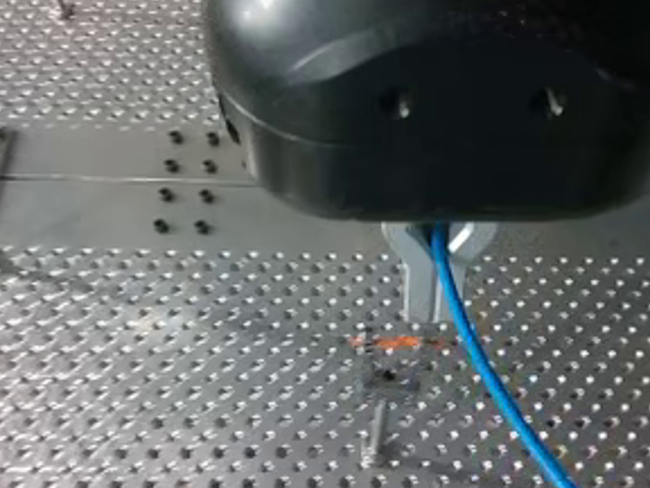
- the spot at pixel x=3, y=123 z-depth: 597 millimeters
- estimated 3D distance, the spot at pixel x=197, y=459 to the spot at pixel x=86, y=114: 322 millimeters
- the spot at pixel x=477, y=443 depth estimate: 438 millimeters
